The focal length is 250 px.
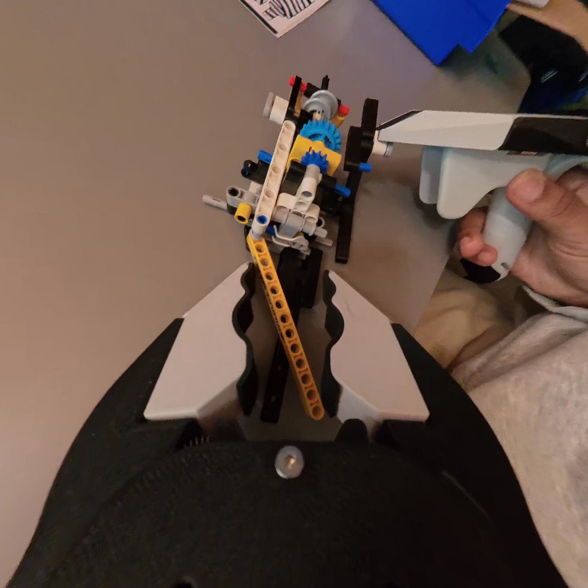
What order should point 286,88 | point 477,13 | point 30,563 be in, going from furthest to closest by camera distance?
point 477,13 > point 286,88 > point 30,563

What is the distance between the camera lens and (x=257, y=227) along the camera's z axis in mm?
121

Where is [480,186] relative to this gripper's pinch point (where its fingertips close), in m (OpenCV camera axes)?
(0.118, -0.054, 0.004)

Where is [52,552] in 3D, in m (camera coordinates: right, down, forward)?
(-0.041, 0.044, 0.042)

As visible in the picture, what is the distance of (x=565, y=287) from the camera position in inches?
7.53

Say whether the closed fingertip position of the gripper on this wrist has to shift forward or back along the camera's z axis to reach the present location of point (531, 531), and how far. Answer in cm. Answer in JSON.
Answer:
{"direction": "back", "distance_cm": 10.8}

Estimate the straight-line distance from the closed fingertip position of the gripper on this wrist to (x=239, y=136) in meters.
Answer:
0.11

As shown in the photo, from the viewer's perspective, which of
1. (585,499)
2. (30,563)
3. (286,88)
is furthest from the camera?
(286,88)

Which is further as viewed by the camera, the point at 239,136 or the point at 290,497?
the point at 239,136

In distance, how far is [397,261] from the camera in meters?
0.20

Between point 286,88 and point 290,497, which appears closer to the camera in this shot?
point 290,497

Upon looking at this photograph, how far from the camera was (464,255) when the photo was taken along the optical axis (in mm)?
191

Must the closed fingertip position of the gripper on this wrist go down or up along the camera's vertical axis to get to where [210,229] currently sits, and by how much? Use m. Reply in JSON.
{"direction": "up", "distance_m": 0.025}

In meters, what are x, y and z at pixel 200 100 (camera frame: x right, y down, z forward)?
(-0.064, -0.133, 0.170)

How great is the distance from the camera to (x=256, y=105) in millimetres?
186

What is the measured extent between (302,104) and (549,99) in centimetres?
237.2

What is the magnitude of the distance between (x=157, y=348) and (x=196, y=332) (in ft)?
0.04

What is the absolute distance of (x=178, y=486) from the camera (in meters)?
0.05

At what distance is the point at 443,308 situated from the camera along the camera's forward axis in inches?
9.73

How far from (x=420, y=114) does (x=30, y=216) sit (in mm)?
213

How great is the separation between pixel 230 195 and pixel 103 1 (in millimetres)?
171

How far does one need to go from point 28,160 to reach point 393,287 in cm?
23.0

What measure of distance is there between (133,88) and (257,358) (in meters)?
0.19

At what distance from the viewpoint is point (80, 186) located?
0.433 feet

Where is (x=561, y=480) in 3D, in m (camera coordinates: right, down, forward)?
(0.138, 0.097, 0.128)

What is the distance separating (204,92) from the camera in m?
0.17
